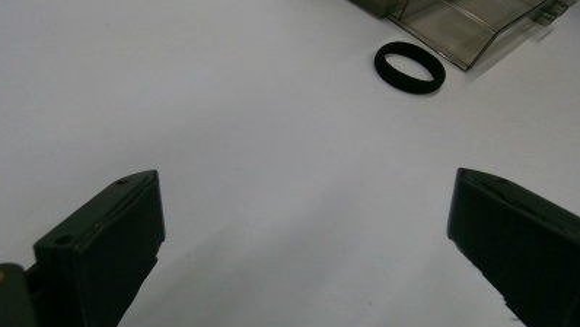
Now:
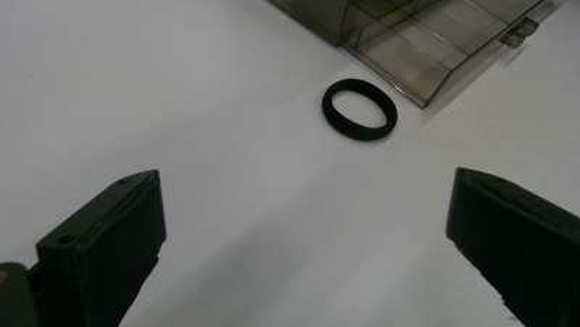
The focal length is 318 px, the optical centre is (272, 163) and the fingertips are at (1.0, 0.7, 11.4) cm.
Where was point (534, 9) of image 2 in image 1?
out of view
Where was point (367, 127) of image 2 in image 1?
[420, 80]
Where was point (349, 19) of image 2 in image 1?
out of view
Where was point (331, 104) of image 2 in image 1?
[384, 60]
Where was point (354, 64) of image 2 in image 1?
[399, 34]
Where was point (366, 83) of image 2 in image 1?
[415, 47]
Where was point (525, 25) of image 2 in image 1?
[555, 6]
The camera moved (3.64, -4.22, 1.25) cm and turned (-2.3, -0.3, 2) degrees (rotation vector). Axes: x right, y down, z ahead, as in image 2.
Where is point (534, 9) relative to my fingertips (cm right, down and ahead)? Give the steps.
In image 1: out of view, so can't triangulate
Estimated depth: about 23.9 cm
Right of the camera: about 19.9 cm
Down from the camera: about -11.7 cm
From the fingertips = (right, down, depth) - fingertips = (19.9, -11.7, 23.9) - (1.0, 0.7, 11.4) = (18.9, -12.4, 12.5) cm
If I closed now, would that point be between the fingertips? no
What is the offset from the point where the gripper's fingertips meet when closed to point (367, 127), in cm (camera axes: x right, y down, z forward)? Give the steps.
In image 1: (420, 80)
Lens distortion: small
With the camera's turn undone = (420, 80) rotated by (2.3, 0.3, -2) degrees = (421, 61)
Parallax in y = 61 - 127 = -66 px
Pixels from centre = 61 - 163 = -102 px
Depth = (focal length * move down - pixels from centre * move ahead) / parallax = (318 * (-4.22) - (-102) * 1.25) / (-66) = (-1341.96 - (-127.5)) / (-66) = -1214.46 / (-66) = 18.4 cm
Right of the camera = (x - centre x) * depth / focal length = (367 - 272) * 18.4 / 318 = 5.5 cm
Down from the camera = (y - centre y) * depth / focal length = (127 - 163) * 18.4 / 318 = -2.1 cm
From the fingertips = (right, down, depth) - fingertips = (5.5, -2.1, 18.4) - (1.0, 0.7, 11.4) = (4.5, -2.8, 7.0) cm
If I closed now, would that point be between the fingertips? no
